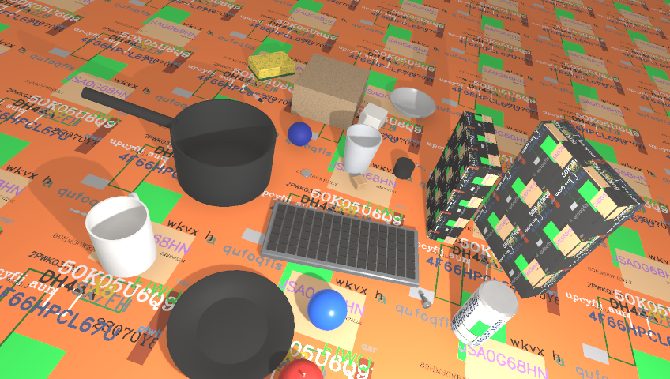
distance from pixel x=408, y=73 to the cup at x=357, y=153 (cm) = 52.5
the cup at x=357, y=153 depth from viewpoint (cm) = 91.3
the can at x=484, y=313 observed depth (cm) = 67.0
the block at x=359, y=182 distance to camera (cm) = 93.5
